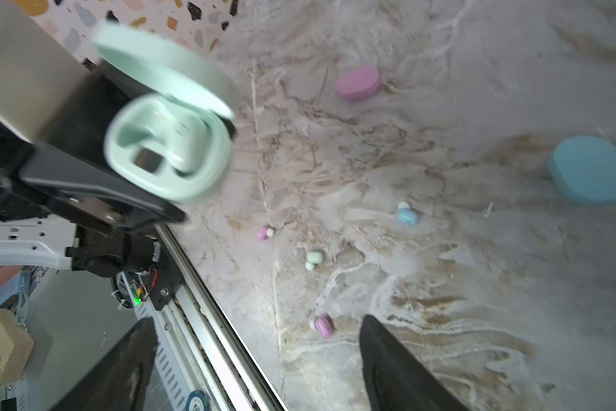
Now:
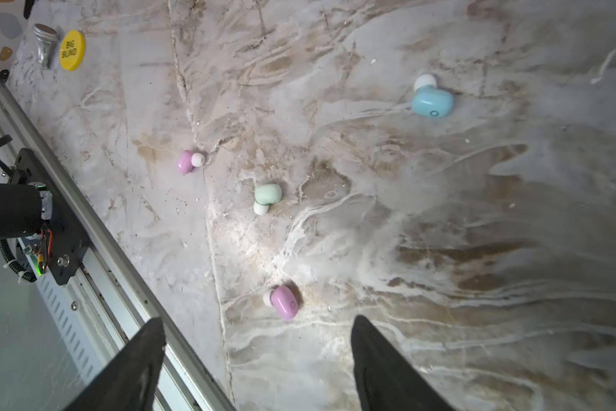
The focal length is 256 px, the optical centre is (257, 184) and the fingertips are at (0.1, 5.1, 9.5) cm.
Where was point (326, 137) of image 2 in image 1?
[350, 228]
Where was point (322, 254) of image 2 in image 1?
[347, 298]
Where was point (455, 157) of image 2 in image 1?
[421, 246]
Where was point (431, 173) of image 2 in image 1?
[409, 254]
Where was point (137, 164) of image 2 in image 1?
[226, 231]
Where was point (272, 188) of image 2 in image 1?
[318, 254]
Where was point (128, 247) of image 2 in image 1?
[213, 286]
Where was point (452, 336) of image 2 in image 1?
[424, 352]
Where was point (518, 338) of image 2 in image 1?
[460, 354]
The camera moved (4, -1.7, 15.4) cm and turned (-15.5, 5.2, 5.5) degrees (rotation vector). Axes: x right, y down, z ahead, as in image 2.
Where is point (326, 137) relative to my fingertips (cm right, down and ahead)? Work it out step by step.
Match in image 1: (350, 228)
Lens distortion: small, but non-square pixels can throw off triangulation
Depth by eye ≈ 19.1 cm
Right of the camera ≈ 5.2 cm
Down from the camera ≈ -3.3 cm
Offset = (right, down, depth) - fingertips = (5.2, -3.3, 19.1) - (0.1, 5.1, 9.5) = (5.1, -8.4, 9.6) cm
Between the fingers? no
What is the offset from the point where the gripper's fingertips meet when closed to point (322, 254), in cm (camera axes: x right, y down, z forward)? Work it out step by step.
Match in image 1: (347, 298)
Lens distortion: small, but non-square pixels can throw off triangulation
Depth by eye ≈ 18.7 cm
Right of the camera ≈ 4.7 cm
Down from the camera ≈ 4.7 cm
Offset = (right, down, depth) - fingertips = (4.7, 4.7, 18.7) - (0.1, 5.1, 9.5) = (4.6, -0.4, 9.2) cm
Between the fingers? no
